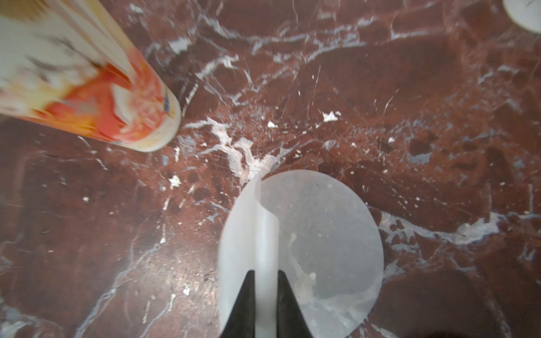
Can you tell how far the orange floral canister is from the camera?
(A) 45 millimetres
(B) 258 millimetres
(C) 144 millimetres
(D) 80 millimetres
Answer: D
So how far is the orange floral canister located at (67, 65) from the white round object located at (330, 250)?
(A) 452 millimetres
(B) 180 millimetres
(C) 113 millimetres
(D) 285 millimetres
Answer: B
